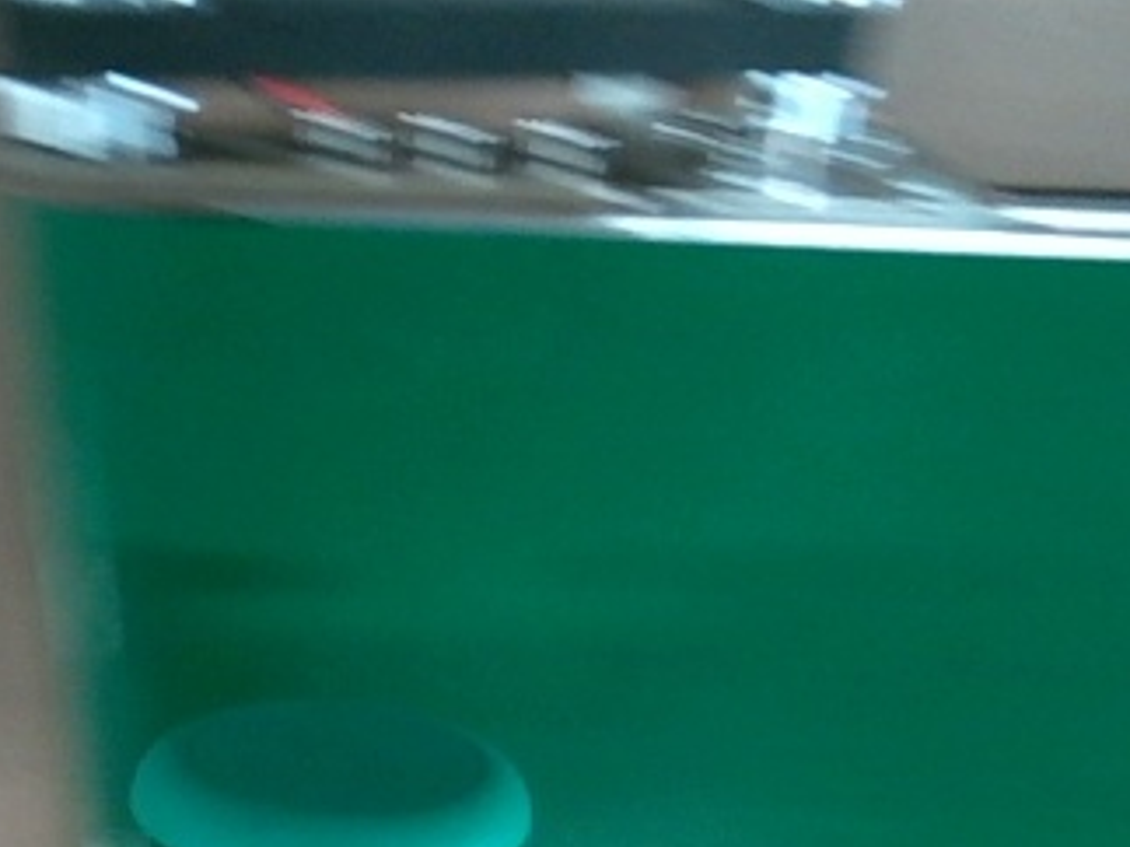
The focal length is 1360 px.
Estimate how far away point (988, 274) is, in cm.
17.7
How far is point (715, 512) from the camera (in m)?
0.194
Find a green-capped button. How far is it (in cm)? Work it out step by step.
Pixel: (323, 806)
Opposite edges: (131, 806), (526, 806)
Apparent size = 526 - 131 = 395 px
Actual size ~ 4.1 cm
Distance = focal length * actual size / apparent size = 1360 * 4.1 / 395 = 14.1 cm
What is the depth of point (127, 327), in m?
0.182
